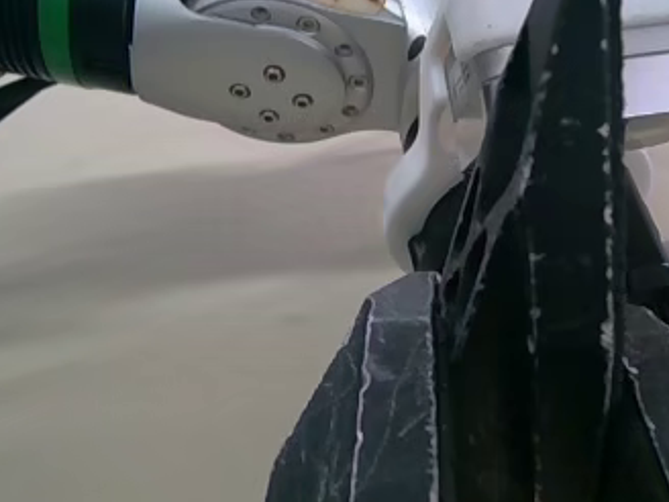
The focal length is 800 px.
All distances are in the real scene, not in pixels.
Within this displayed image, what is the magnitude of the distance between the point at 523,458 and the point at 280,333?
162mm

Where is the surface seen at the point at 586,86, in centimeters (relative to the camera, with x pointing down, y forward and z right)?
(-1.3, 6.4, 2.1)

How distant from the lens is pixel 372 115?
8.79 inches

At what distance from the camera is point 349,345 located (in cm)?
7.5

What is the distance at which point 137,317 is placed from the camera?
24.3cm

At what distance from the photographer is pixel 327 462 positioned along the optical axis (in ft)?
0.21

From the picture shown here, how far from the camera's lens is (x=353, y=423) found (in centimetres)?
6.5

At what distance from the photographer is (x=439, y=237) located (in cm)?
17.0

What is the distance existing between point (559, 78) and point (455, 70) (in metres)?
0.07

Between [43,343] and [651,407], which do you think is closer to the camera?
[651,407]

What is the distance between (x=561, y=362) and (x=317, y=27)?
0.514 ft

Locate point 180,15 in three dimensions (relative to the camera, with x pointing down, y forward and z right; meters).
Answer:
(-0.059, 0.204, -0.038)

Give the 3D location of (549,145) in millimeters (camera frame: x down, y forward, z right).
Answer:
(-9, 64, 18)

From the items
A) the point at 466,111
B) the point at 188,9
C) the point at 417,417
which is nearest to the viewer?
the point at 417,417

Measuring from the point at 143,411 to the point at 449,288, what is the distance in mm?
148

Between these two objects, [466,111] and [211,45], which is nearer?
[466,111]

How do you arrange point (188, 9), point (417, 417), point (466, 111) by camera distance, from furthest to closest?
point (188, 9)
point (466, 111)
point (417, 417)

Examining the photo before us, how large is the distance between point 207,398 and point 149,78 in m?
0.09

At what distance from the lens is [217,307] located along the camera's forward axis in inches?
9.51

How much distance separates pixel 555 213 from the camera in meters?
0.06

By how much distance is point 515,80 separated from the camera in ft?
0.23

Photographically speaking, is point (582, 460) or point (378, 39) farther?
point (378, 39)
